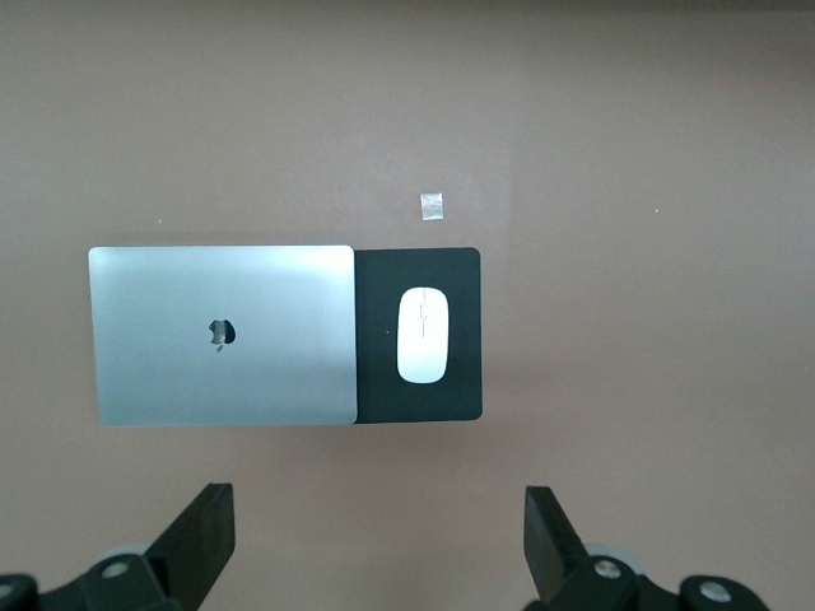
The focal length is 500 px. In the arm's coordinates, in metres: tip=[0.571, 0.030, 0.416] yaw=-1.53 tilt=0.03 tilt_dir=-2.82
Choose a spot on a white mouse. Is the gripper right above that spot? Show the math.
White mouse: at (423, 306)
Going straight down, the gripper lands at: (399, 321)
Offset right in the picture ≈ 0.028 m
Offset up in the picture ≈ 0.017 m
Picture right, in the arm's axes = (cos(yaw), sin(yaw)) = (cos(-1.53), sin(-1.53)) = (0.041, -0.999)
Picture up, in the arm's axes = (-sin(yaw), cos(yaw)) = (0.999, 0.041)
Move = offset right × picture right + offset up × picture up = 0.028 × (0.041, -0.999) + 0.017 × (0.999, 0.041) = (0.018, -0.027) m
New position = tip + move = (0.571, 0.030) + (0.018, -0.027) = (0.589, 0.003) m
Length of the move = √(0.018² + (-0.027)²) = 0.032 m
Lined up (within 0.02 m)? 0.032 ≥ 0.02, so no
